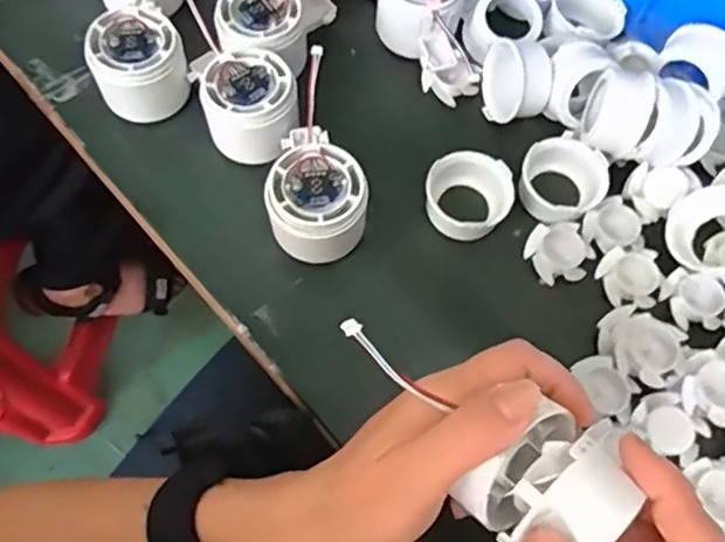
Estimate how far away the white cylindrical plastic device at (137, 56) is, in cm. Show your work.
Opposite edges: (143, 2), (143, 124)
Real size ~ 8.0 cm
Size in pixels = 124 - 2 = 122 px
Focal length ~ 660 px
Distance = focal length * real size / size in pixels = 660 * 8.0 / 122 = 43.3 cm
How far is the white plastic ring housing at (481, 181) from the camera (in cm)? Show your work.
Opposite edges: (470, 150), (470, 241)
Real size ~ 5.9 cm
Size in pixels = 241 - 150 = 91 px
Distance = focal length * real size / size in pixels = 660 * 5.9 / 91 = 42.8 cm
